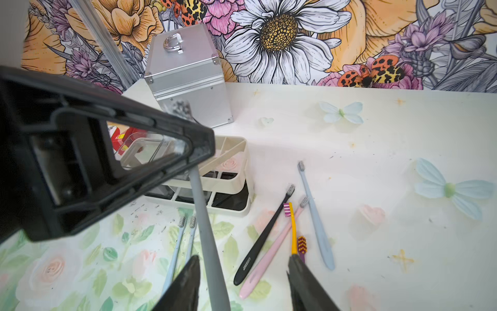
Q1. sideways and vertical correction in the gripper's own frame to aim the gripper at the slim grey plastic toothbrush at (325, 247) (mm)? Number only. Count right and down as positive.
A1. +124, +141

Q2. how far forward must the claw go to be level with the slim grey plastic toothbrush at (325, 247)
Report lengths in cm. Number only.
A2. 12.4

